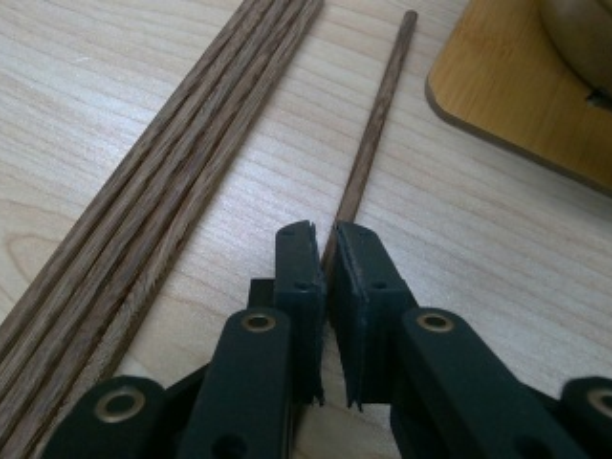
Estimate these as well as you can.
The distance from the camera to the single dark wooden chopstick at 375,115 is 13.2 centimeters.
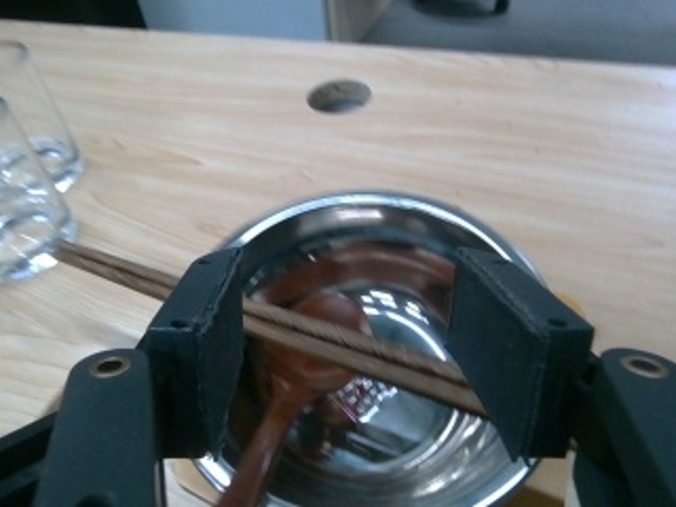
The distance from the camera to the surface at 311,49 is 41.4 centimeters.
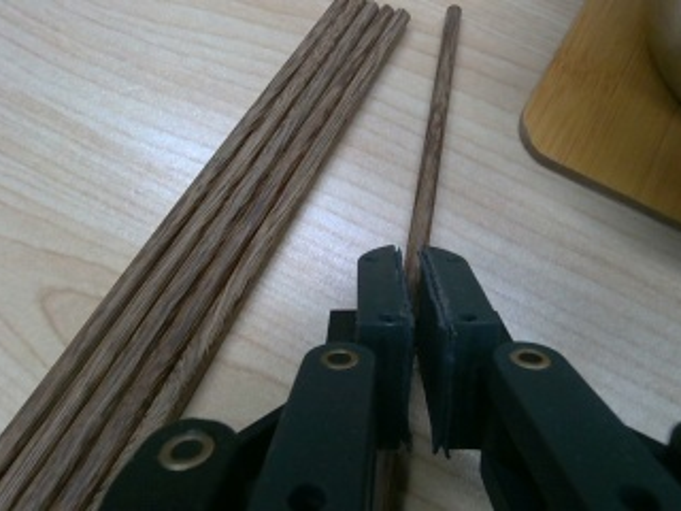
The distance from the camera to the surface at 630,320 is 11.1 centimeters.
